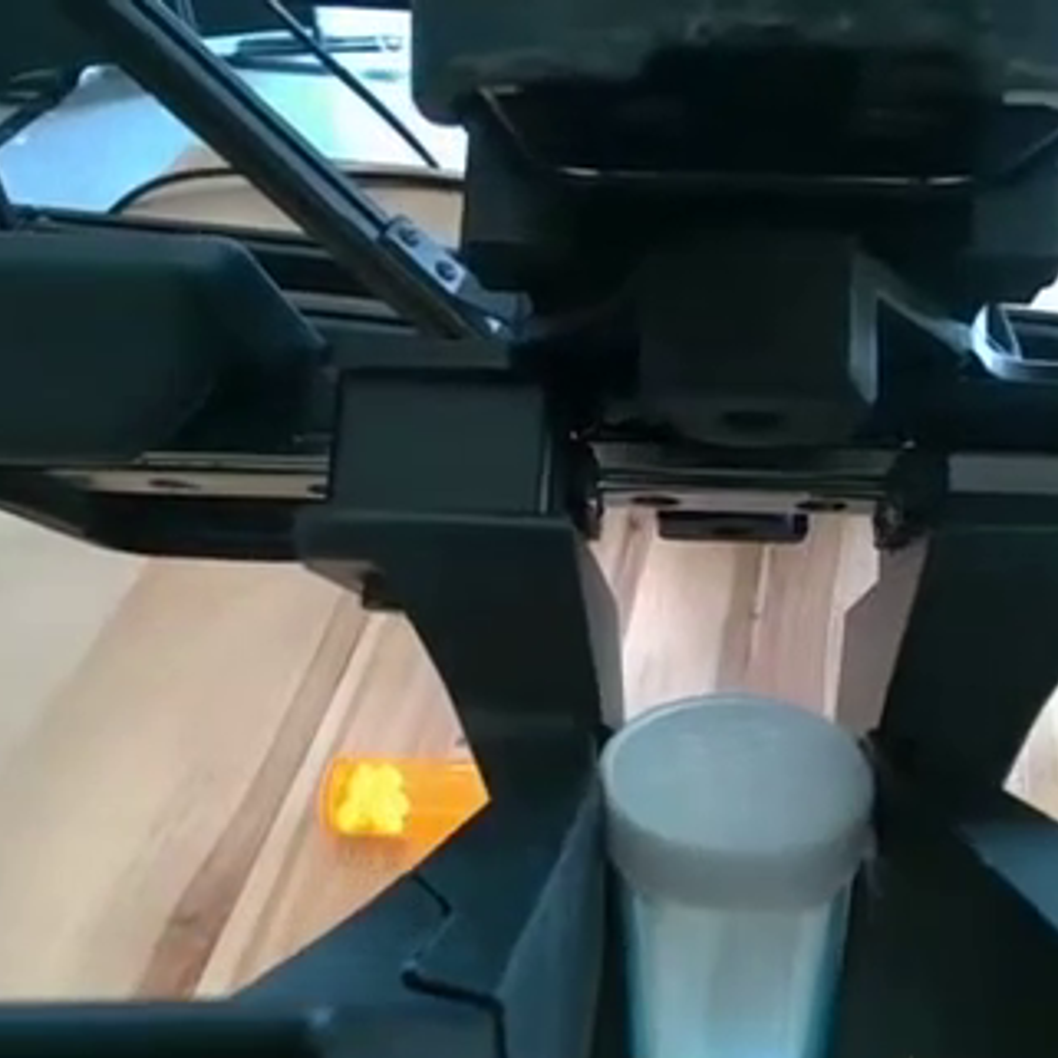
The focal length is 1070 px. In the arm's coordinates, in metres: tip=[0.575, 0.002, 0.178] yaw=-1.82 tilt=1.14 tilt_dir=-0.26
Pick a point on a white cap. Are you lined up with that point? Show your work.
White cap: at (736, 776)
Spot straight below the gripper: (745, 778)
Error right in the image: about -0.003 m
Error up in the image: about -0.006 m
Image right, in the arm's axes = (cos(yaw), sin(yaw)) = (cos(-1.82), sin(-1.82)) = (-0.247, -0.969)
Image up, in the arm's axes = (-sin(yaw), cos(yaw)) = (0.969, -0.247)
Move = error right * image right + error up * image up = -0.003 * (-0.247, -0.969) + (-0.006) * (0.969, -0.247) = (-0.005, 0.004) m
Goal = tip + move = (0.575, 0.002) + (-0.005, 0.004) = (0.570, 0.006) m
Distance to move = sqrt((-0.005)^2 + 0.004^2) = 0.006 m
Lined up (within 0.02 m)? 0.006 < 0.02, so yes
